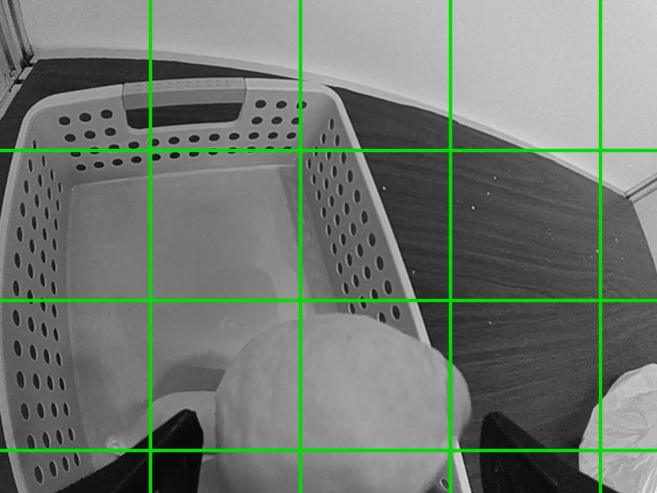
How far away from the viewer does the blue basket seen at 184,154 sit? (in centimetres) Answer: around 23 cm
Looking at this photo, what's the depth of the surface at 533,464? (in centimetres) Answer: around 6 cm
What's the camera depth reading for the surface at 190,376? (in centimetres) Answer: around 20 cm
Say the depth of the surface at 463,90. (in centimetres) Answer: around 40 cm
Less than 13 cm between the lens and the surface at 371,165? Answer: no
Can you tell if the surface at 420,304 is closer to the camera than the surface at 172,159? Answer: no
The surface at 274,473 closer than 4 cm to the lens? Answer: no
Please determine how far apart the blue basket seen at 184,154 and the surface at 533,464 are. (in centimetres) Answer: around 26 cm
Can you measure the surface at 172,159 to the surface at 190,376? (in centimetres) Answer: around 15 cm
